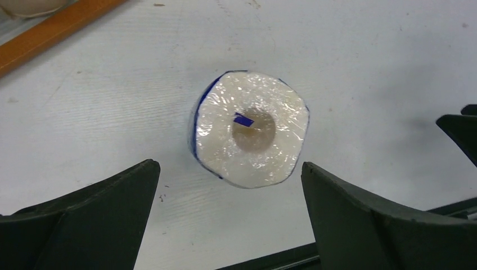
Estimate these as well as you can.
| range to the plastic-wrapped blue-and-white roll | 8.4 inches |
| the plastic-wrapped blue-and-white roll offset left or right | right by 0.7 inches |
